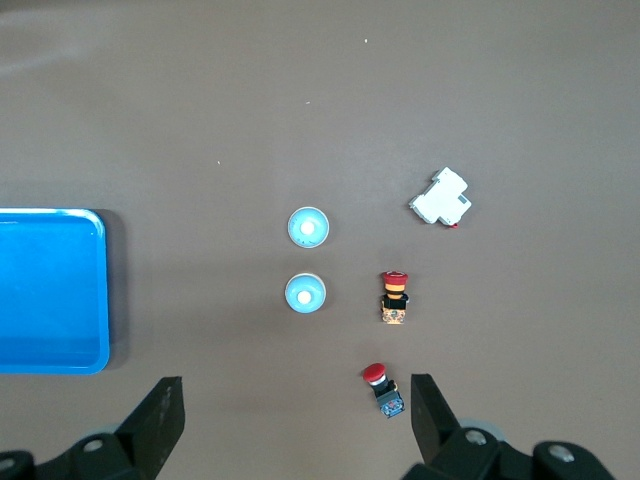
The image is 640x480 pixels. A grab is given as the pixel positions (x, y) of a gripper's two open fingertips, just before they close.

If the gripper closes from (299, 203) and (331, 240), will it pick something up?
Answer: Yes

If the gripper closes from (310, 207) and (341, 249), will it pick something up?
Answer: No

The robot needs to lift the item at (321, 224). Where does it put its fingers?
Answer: [[293, 206], [324, 247]]

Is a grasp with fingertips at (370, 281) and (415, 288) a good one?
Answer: Yes

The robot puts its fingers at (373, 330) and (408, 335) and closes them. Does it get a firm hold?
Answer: No

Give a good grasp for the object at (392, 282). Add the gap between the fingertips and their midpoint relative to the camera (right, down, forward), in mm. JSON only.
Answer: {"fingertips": [[375, 295], [412, 298]], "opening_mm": 58, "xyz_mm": [113, 87, 611]}

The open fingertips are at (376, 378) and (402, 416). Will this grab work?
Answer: No

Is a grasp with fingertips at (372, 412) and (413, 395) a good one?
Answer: Yes

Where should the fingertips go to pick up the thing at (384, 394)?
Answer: [[368, 395], [399, 379]]

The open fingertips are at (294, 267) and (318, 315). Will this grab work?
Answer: Yes

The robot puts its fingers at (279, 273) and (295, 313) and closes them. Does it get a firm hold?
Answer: No

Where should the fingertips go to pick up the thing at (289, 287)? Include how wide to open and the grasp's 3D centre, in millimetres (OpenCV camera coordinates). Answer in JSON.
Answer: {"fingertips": [[279, 284], [330, 300]], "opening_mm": 84, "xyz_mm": [-27, 81, 614]}

